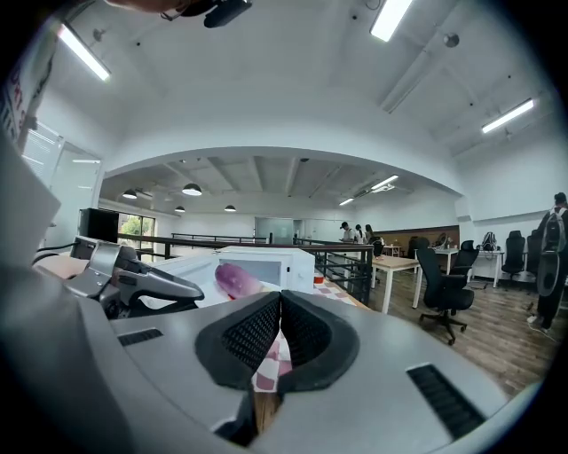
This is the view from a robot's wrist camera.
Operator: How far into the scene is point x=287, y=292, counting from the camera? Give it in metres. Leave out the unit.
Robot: 0.101
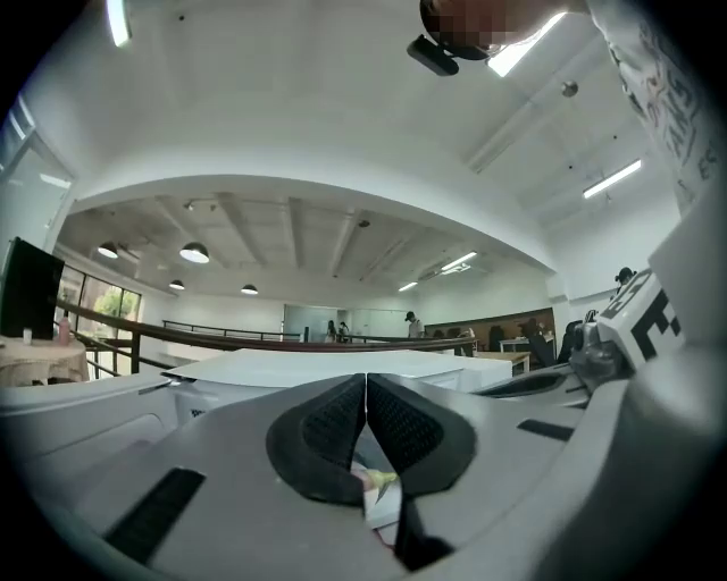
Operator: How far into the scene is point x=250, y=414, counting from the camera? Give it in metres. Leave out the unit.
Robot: 0.054
